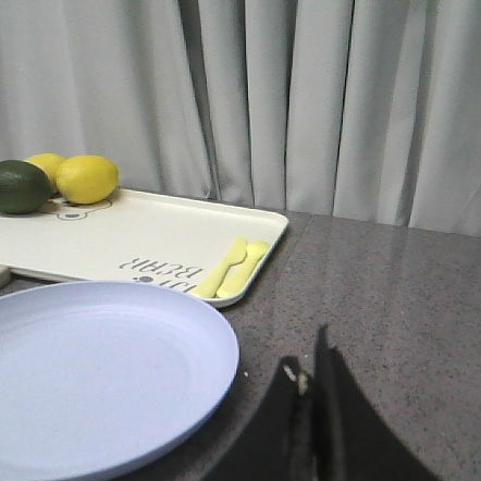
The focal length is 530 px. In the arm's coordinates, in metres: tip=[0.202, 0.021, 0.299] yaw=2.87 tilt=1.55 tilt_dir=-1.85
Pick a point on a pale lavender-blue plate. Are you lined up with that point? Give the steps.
Pale lavender-blue plate: at (71, 381)
Where the gripper would land, going straight down: below the picture
Offset right in the picture ≈ -0.166 m
Offset up in the picture ≈ 0.237 m
Picture right, in the arm's axes = (cos(yaw), sin(yaw)) = (cos(2.87), sin(2.87)) = (-0.963, 0.268)
Picture up, in the arm's axes = (-sin(yaw), cos(yaw)) = (-0.268, -0.963)
Move = offset right × picture right + offset up × picture up = -0.166 × (-0.963, 0.268) + 0.237 × (-0.268, -0.963) = (0.096, -0.273) m
Goal = tip + move = (0.202, 0.021) + (0.096, -0.273) = (0.298, -0.252) m
Length of the move = √(0.096² + (-0.273)²) = 0.289 m
Lined up (within 0.02 m)? 0.289 ≥ 0.02, so no
